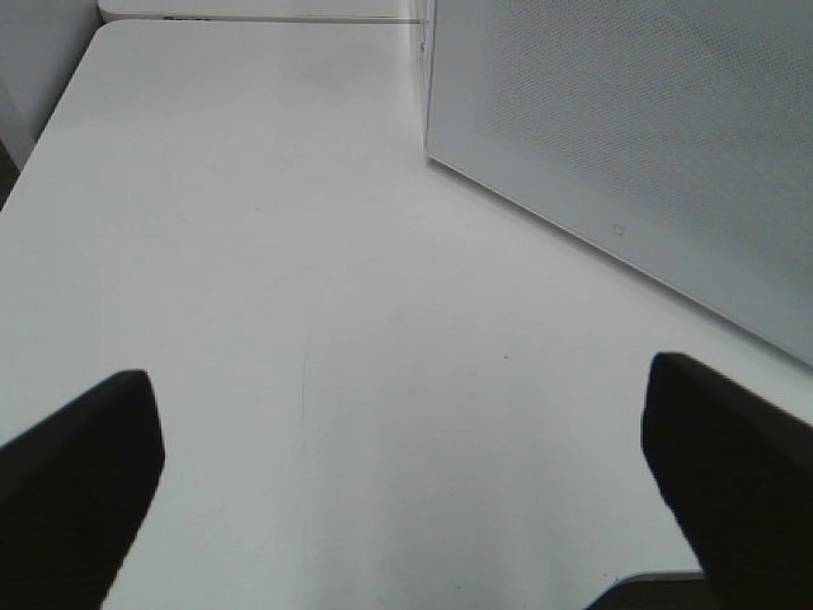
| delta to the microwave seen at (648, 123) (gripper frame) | right by 6 inches, up by 1 inch, forward by 11 inches |
